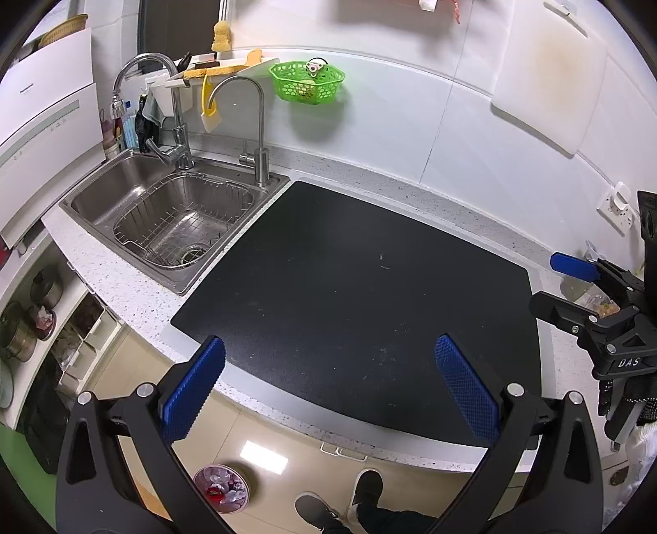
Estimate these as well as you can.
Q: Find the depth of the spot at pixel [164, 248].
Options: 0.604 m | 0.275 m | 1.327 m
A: 0.604 m
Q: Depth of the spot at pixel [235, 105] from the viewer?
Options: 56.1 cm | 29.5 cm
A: 56.1 cm
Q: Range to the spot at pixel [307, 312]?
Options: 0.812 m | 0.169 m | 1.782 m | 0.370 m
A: 0.370 m
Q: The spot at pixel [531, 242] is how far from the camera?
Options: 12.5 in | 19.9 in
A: 19.9 in
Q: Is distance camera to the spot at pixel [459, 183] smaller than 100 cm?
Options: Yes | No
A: Yes
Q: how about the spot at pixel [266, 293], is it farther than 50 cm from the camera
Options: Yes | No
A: No
